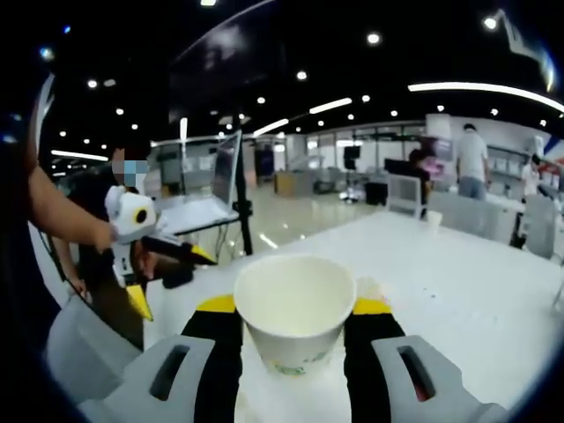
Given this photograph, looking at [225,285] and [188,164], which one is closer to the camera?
[225,285]

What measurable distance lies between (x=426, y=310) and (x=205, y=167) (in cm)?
615.6

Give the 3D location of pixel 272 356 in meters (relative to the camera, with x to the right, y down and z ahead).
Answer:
(-0.010, 0.078, 0.080)

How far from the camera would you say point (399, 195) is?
80.11 inches

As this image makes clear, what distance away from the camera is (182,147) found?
4964 mm

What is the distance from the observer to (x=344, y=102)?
145.44 inches

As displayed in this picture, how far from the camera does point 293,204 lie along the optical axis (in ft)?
15.188

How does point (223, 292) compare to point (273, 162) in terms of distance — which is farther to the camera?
point (273, 162)

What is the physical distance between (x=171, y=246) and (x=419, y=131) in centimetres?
570.5

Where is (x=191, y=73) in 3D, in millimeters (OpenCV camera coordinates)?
(-385, -547, 492)

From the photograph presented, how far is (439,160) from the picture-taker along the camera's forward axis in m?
2.023

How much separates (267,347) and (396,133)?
5.888 meters

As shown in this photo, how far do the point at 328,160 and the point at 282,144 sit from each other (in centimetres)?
150.5

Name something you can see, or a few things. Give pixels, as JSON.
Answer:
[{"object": "stand", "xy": [207, 198]}]

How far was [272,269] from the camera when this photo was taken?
11.3cm

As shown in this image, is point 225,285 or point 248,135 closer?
point 225,285

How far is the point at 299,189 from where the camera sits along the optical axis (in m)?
5.163

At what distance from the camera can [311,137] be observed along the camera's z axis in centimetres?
555.5
